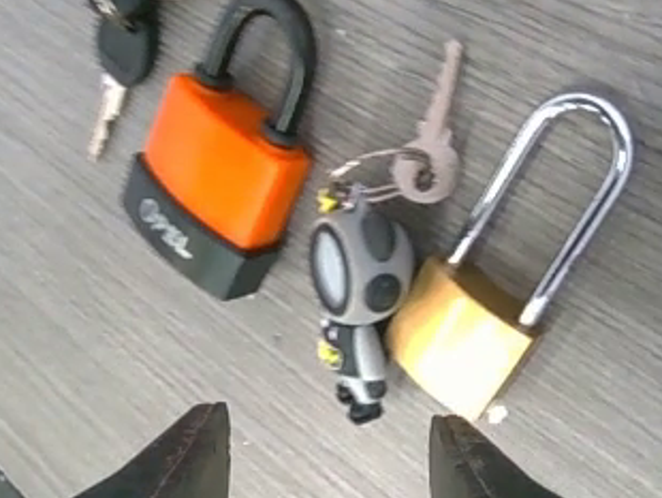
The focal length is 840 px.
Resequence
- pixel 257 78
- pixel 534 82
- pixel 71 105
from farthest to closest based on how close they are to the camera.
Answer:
pixel 71 105 > pixel 257 78 > pixel 534 82

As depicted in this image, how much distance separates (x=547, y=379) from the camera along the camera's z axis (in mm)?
183

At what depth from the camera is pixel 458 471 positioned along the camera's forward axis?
4.43 inches

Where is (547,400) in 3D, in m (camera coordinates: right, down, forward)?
(0.049, 0.034, 0.184)

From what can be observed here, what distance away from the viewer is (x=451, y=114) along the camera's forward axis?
0.606ft

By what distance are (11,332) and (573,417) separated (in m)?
0.236

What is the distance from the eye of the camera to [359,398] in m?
0.203

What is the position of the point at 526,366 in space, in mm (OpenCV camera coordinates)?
(44, 27, 186)

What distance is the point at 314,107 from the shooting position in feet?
0.684

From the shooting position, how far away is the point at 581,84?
0.165m

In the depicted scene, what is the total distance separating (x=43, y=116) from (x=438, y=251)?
156 millimetres

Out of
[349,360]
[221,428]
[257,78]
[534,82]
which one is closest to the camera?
[221,428]

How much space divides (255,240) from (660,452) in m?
0.106

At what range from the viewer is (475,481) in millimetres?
104

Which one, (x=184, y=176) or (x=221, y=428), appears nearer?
(x=221, y=428)

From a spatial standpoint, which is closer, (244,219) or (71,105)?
(244,219)

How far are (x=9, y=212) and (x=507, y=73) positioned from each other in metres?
0.208

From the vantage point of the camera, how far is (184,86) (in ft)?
0.693

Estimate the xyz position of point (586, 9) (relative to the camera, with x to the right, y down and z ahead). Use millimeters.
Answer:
(48, -45, 162)

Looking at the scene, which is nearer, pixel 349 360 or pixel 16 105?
pixel 349 360

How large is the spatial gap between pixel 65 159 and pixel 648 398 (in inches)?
7.81

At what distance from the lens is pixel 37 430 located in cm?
33.9

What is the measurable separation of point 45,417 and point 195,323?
0.114 metres
